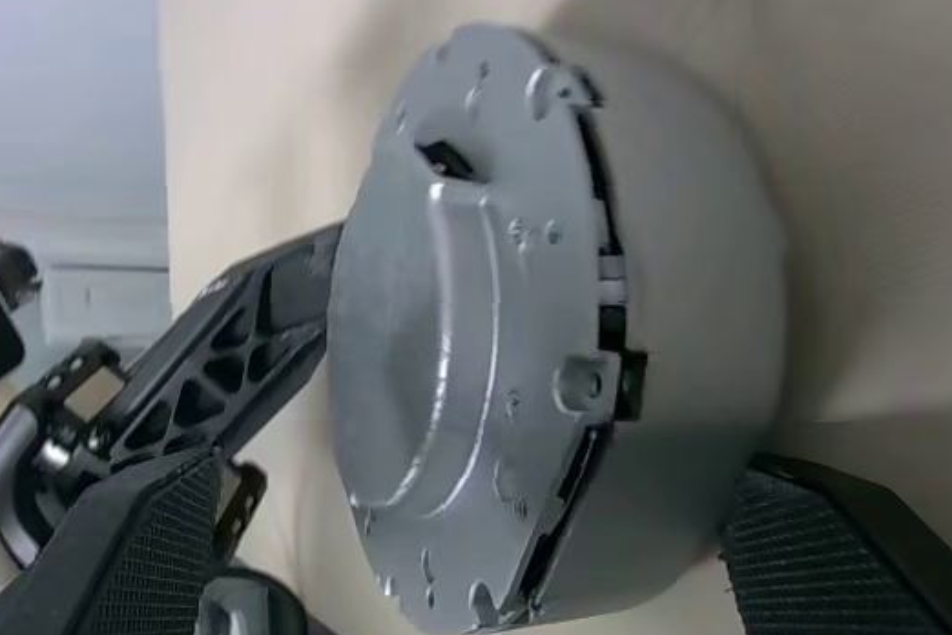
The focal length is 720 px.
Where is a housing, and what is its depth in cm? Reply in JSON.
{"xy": [679, 316], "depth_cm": 7.5}
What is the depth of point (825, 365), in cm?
9.1
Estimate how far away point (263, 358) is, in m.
0.15
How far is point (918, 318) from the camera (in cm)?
8.3
